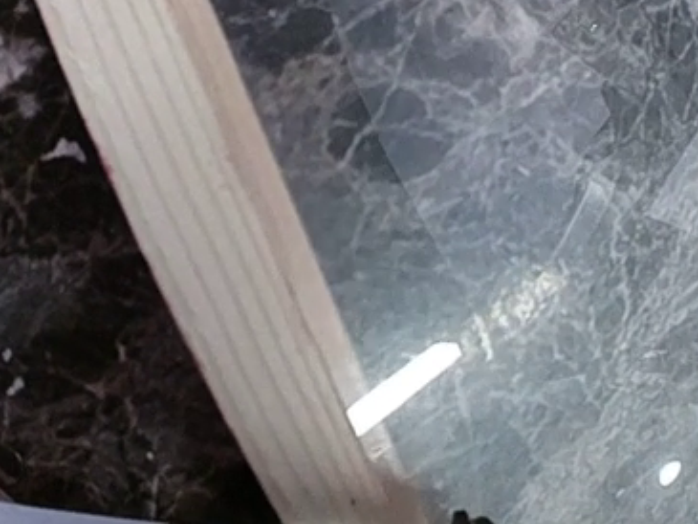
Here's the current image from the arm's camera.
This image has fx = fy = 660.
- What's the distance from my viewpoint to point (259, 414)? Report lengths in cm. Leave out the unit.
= 9.0
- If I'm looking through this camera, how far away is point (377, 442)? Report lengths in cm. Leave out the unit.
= 10.8
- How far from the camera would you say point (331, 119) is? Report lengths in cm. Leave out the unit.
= 9.5
